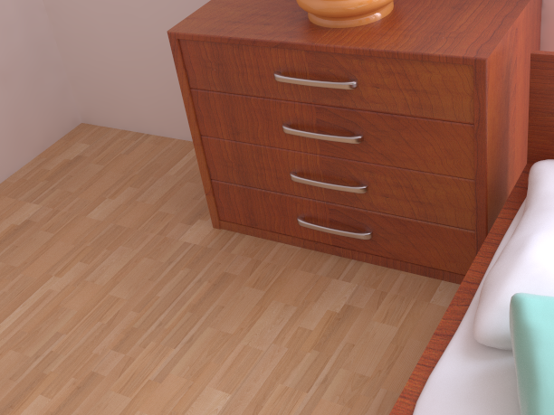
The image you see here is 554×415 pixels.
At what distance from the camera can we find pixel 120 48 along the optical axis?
2.72 m

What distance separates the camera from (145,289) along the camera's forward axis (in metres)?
2.17

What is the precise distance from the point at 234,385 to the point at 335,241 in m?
0.51

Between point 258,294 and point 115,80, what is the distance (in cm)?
114

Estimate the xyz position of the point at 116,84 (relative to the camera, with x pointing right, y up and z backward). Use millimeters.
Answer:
(-574, 440, -2841)

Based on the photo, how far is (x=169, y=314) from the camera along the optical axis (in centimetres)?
207

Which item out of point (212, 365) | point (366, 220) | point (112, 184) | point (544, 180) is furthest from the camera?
point (112, 184)

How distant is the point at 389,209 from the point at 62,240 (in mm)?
1034

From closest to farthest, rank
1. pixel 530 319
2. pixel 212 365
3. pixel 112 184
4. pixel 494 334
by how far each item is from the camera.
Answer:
1. pixel 530 319
2. pixel 494 334
3. pixel 212 365
4. pixel 112 184

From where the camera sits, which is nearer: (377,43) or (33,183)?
(377,43)

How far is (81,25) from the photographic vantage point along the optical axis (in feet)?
9.05

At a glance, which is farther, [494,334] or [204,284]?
[204,284]

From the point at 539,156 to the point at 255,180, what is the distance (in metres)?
0.73

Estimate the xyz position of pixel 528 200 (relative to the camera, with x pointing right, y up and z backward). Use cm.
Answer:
(51, 1, -166)

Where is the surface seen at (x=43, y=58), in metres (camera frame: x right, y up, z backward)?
(-0.83, 0.53, -2.84)

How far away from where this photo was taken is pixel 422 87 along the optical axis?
1.75 metres

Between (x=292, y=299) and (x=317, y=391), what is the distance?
0.32m

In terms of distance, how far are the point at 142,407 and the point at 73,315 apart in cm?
42

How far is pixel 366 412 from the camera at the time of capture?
1.72 m

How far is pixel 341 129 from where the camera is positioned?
1.92 m

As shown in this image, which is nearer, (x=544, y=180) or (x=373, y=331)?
(x=544, y=180)

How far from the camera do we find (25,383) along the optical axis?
1.94m

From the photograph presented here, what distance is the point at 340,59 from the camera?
1.81 metres
